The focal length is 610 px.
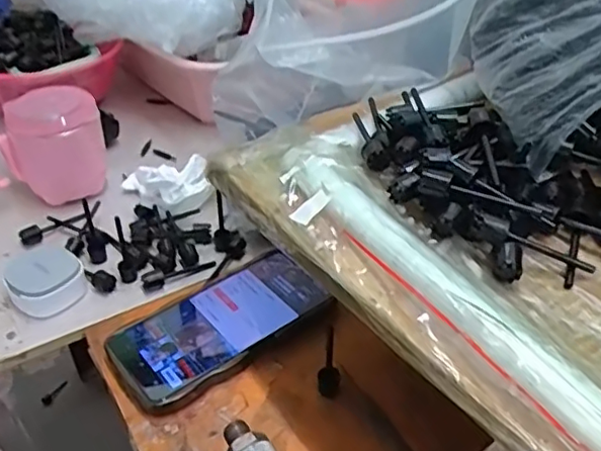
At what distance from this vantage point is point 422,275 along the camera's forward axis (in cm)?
29.6

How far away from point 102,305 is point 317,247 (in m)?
0.229

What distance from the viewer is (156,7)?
59.4cm

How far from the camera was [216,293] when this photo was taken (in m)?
0.469

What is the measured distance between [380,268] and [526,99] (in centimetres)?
13.2

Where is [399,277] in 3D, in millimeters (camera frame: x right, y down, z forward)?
(49, 26, 302)

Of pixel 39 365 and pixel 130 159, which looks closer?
pixel 130 159

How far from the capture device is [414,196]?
1.126 feet

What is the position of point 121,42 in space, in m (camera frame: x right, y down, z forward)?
(-0.192, -0.197, 0.658)

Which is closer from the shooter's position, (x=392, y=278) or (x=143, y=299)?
(x=392, y=278)

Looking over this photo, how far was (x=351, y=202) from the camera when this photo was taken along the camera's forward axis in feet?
1.120

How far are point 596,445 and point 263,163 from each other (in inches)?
9.55

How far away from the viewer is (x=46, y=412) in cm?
124.3

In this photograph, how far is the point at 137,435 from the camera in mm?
396

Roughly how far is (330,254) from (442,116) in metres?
0.122

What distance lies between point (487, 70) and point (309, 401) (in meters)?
0.245

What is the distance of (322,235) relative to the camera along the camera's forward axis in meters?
0.338

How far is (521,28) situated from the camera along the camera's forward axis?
372 millimetres

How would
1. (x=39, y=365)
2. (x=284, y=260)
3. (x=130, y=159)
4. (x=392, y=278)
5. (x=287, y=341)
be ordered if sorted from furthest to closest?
(x=39, y=365) → (x=130, y=159) → (x=284, y=260) → (x=287, y=341) → (x=392, y=278)

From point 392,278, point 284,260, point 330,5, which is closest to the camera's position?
point 392,278

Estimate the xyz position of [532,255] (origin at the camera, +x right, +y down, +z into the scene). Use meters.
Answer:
(0.122, 0.016, 0.321)

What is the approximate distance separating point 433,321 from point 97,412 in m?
1.176

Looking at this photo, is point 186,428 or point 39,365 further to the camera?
point 39,365
